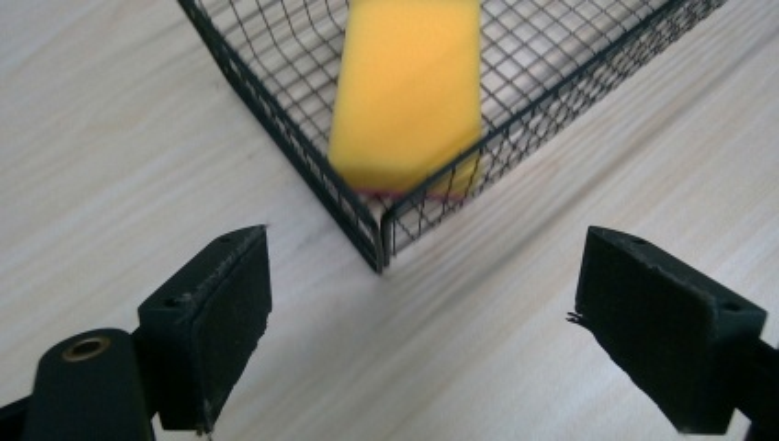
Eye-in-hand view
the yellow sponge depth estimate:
18.4 centimetres
